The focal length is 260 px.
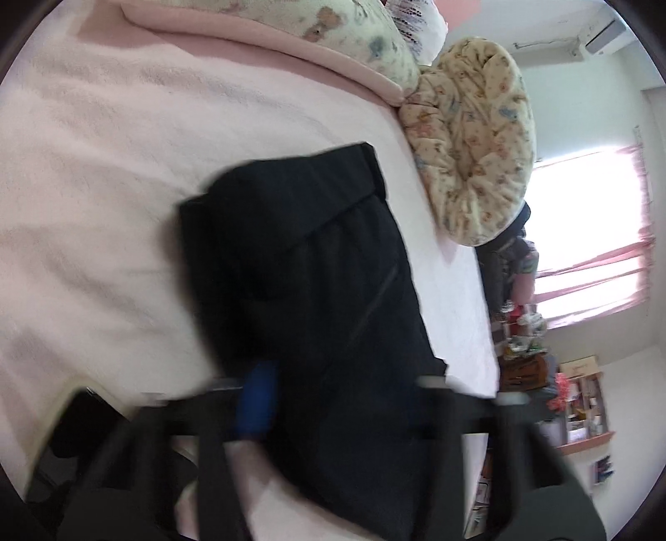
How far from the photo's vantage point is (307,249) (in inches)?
4.83

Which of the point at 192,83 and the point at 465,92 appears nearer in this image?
the point at 192,83

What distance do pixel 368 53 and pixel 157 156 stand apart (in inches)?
11.15

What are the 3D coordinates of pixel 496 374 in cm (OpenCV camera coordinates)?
(97.9, 61.2, 120.9)

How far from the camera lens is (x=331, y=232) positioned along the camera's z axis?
14.2 cm

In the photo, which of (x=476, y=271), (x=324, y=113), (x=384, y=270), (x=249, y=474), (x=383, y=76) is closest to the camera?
(x=249, y=474)

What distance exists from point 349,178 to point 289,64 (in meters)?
0.169

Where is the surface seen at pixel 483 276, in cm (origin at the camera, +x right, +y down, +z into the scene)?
(99.2, 3.2, 147.2)

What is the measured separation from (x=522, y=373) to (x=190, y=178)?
7.892 feet

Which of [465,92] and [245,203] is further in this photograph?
[465,92]

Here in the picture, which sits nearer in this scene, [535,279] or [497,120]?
[497,120]

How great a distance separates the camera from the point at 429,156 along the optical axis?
491 mm

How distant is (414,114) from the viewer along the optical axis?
0.467 meters

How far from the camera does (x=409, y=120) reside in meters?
0.484

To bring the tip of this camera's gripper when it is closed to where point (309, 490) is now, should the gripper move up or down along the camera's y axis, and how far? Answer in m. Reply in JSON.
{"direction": "down", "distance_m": 0.102}

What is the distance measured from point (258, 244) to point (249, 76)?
0.160 metres

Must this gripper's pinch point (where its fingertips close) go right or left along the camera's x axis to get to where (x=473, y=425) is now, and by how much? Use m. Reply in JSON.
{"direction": "right", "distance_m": 0.044}

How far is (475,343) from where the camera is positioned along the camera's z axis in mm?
776

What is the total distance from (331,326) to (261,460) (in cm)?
9.1

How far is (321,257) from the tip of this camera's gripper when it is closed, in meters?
0.043

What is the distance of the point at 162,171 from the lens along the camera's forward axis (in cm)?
9.9

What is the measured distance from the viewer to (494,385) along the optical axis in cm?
111.2

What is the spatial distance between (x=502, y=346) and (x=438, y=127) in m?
2.189

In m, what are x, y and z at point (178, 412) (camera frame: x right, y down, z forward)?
(-0.051, 0.047, 0.065)

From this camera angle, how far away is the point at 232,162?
138 mm

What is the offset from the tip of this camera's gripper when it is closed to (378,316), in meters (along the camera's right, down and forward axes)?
(0.031, -0.005, 0.037)

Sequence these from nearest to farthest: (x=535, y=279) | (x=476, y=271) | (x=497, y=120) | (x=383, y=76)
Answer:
(x=383, y=76) < (x=497, y=120) < (x=476, y=271) < (x=535, y=279)
